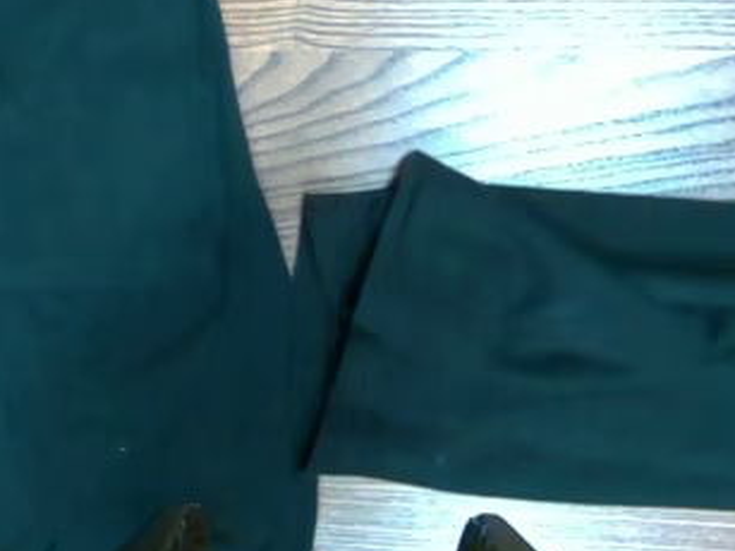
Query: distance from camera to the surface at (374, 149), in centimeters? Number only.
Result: 38.9
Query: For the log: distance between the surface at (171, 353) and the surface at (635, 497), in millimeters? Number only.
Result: 240
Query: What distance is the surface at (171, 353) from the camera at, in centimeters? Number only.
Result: 38.6
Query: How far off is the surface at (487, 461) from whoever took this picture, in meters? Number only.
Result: 0.386
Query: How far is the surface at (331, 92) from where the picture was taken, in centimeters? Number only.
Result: 38.7
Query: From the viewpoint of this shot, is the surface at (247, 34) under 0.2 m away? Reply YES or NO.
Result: NO
